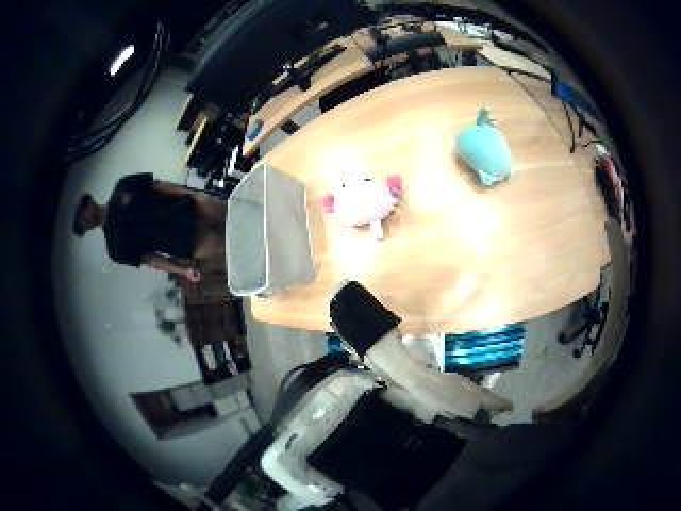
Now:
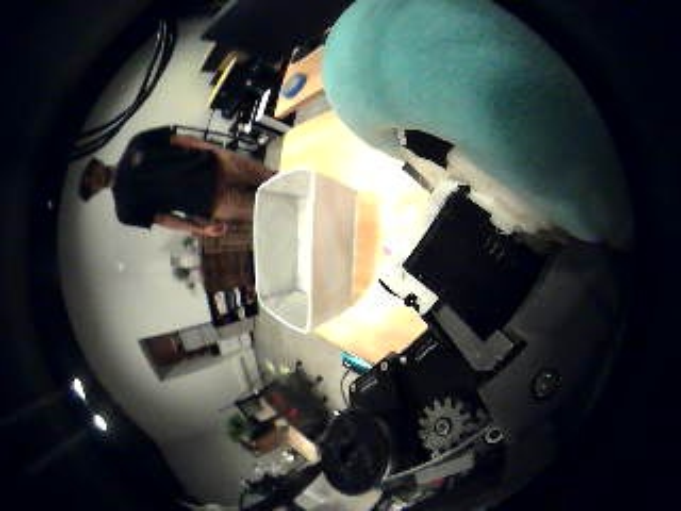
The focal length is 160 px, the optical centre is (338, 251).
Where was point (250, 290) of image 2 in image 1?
[238, 344]
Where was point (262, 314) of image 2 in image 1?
[256, 365]
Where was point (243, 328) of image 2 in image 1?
[238, 386]
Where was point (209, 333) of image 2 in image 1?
[202, 392]
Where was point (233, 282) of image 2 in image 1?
[219, 335]
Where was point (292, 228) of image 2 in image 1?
[259, 230]
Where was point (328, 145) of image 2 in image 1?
[282, 164]
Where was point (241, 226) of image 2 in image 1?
[222, 276]
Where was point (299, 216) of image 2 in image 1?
[264, 221]
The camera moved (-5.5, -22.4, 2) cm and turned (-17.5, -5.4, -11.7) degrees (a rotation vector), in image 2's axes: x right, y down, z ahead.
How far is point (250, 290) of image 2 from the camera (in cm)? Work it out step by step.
In image 1: (238, 344)
Lens distortion: too large to triangulate
Estimated depth ~ 242.7 cm
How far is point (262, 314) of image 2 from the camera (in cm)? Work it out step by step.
In image 1: (256, 365)
Lens distortion: too large to triangulate
Estimated depth ~ 241.4 cm
